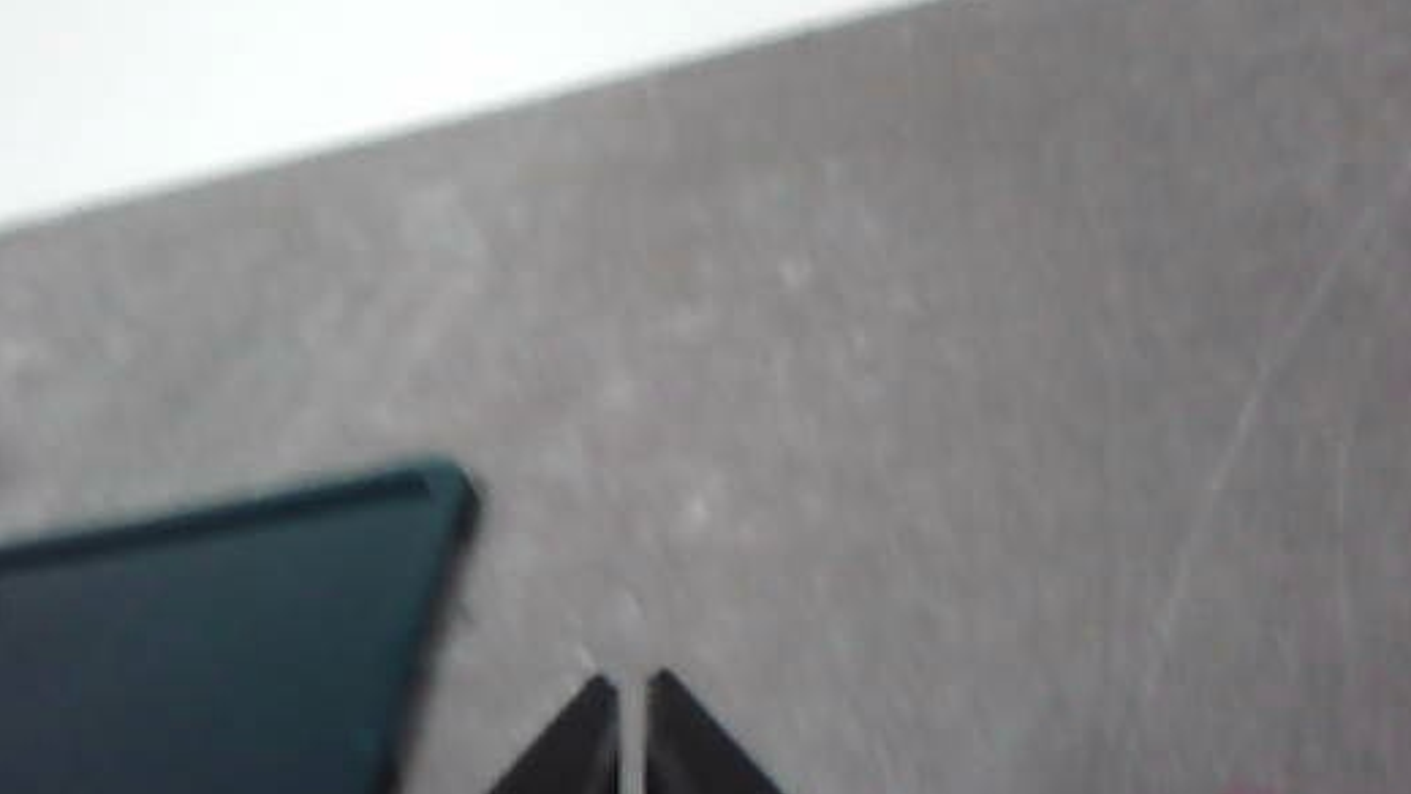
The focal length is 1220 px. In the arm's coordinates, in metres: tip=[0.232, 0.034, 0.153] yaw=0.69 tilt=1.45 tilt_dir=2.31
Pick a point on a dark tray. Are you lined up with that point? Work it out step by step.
Dark tray: at (118, 700)
Going straight down, the gripper lands: below the picture
Error right in the picture ≈ -0.196 m
Error up in the picture ≈ 0.185 m
Picture right, in the arm's axes = (cos(yaw), sin(yaw)) = (cos(0.69), sin(0.69)) = (0.771, 0.637)
Picture up, in the arm's axes = (-sin(yaw), cos(yaw)) = (-0.637, 0.771)
Move = error right × picture right + error up × picture up = -0.196 × (0.771, 0.637) + 0.185 × (-0.637, 0.771) = (-0.269, 0.018) m
New position = tip + move = (0.232, 0.034) + (-0.269, 0.018) = (-0.037, 0.052) m
Distance to move = √((-0.269)² + 0.018²) = 0.270 m
Lined up (within 0.02 m)? 0.270 ≥ 0.02, so no
